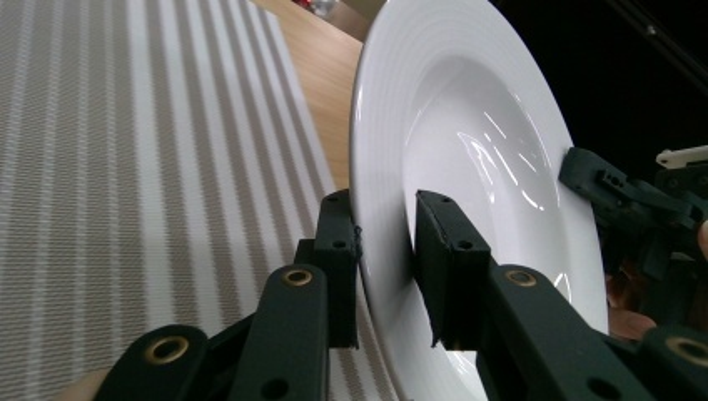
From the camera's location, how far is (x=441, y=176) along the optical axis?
0.168 meters

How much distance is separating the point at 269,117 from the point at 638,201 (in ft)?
0.863

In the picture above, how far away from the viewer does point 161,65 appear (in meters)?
0.245

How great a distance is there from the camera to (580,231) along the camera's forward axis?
0.709 feet

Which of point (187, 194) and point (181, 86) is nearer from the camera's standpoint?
point (187, 194)

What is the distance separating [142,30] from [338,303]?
0.267 metres

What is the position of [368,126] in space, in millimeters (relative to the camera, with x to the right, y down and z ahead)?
(4, -19, 94)

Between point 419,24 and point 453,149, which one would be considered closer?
point 419,24

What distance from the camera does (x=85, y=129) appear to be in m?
0.186

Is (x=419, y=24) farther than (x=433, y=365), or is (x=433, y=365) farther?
(x=419, y=24)

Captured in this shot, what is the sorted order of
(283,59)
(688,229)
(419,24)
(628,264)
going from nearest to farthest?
(419,24) → (688,229) → (628,264) → (283,59)

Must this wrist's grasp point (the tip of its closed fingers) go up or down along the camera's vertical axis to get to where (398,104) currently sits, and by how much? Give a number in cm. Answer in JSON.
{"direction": "up", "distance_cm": 3.6}

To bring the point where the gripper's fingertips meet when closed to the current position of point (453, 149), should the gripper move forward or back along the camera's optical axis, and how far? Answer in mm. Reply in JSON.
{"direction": "forward", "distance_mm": 63}

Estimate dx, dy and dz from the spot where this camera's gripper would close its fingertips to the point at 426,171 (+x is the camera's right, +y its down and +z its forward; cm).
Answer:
(2.2, -2.0, 4.6)

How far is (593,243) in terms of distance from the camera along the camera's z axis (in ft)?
0.722

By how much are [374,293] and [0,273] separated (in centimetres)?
14.5

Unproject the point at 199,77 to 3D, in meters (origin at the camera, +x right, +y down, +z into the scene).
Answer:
(-0.114, -0.090, 0.265)

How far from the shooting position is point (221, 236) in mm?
207

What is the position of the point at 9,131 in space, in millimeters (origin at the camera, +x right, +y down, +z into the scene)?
(-155, -31, 162)

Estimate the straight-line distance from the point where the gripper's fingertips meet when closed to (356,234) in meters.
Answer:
0.030

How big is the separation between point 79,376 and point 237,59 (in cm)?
25.7

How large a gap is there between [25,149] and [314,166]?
18.1 centimetres

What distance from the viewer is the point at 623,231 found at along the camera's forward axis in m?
0.238

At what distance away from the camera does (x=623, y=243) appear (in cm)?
24.5

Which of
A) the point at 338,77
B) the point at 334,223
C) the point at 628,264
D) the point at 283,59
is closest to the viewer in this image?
the point at 334,223

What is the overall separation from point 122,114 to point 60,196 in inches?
2.53

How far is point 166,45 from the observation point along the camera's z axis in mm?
259
